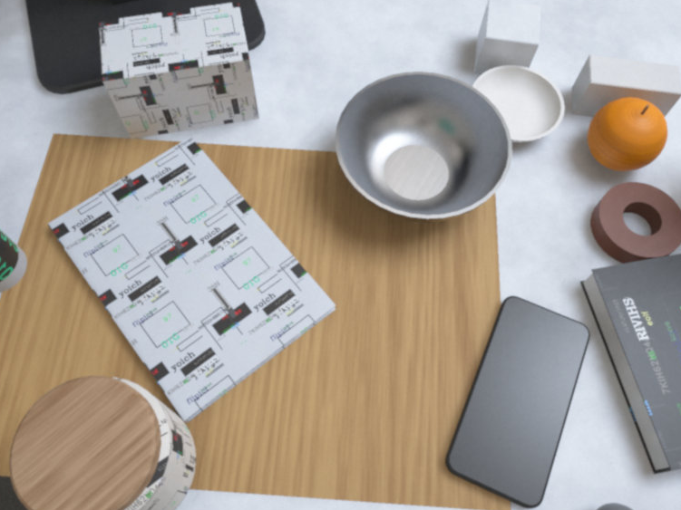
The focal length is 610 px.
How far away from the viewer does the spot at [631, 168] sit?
Roughly 0.519 m.

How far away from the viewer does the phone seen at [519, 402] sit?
Roughly 0.451 m.

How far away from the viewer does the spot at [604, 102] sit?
Roughly 0.552 m.

